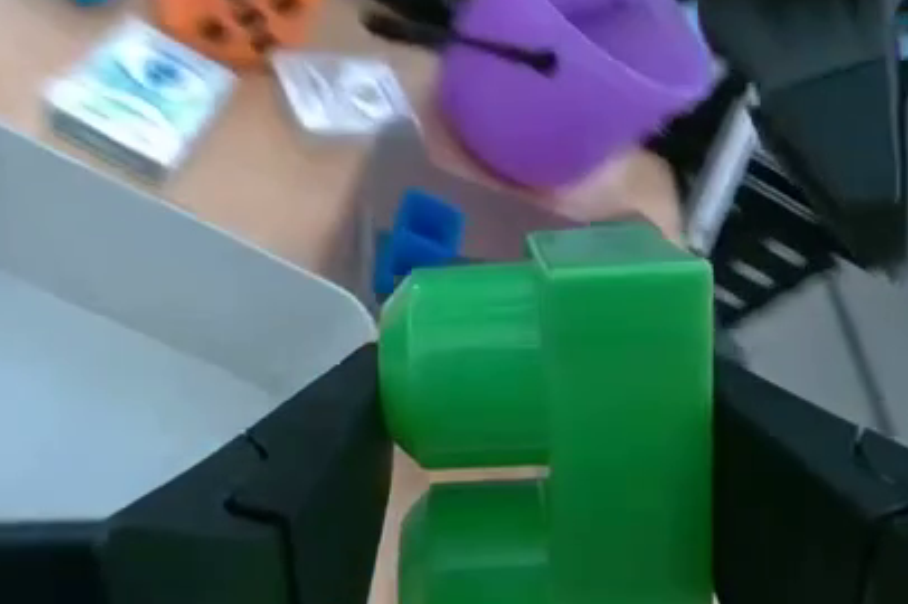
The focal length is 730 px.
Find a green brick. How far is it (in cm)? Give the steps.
Location: (551, 399)
Endpoints: (390, 427), (710, 427)
Size in the image = 710 - 390 = 320 px
Real size ~ 3.7 cm
Depth = focal length * real size / size in the image = 730 * 3.7 / 320 = 8.4 cm
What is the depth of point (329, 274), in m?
0.399
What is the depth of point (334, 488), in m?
0.072
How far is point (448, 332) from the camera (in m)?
0.085
